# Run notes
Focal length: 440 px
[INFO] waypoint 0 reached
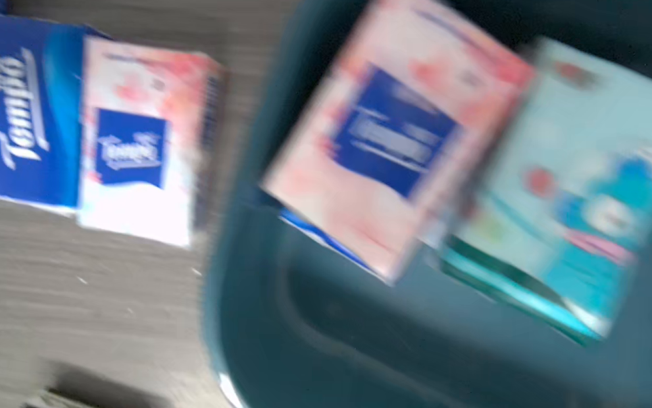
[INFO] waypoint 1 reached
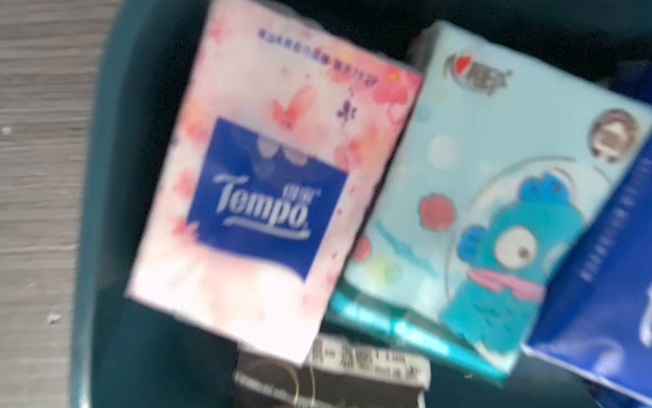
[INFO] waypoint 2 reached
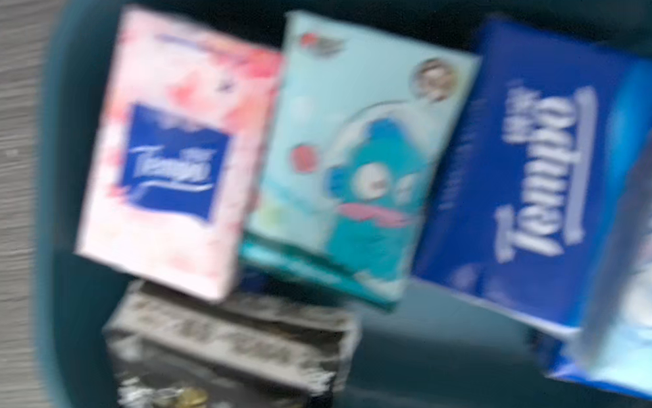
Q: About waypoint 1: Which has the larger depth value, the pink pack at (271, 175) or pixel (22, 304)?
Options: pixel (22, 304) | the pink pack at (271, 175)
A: pixel (22, 304)
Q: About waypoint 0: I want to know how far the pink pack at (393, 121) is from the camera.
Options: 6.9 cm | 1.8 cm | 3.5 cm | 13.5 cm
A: 13.5 cm
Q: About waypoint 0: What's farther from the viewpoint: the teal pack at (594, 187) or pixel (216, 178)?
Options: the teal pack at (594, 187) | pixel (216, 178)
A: pixel (216, 178)
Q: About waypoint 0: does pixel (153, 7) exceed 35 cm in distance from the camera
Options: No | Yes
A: No
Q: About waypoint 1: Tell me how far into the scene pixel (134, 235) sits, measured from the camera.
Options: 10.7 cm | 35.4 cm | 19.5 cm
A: 10.7 cm
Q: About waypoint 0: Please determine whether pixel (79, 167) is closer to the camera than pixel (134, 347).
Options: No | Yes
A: Yes
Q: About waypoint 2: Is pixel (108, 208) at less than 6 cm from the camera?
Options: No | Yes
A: No
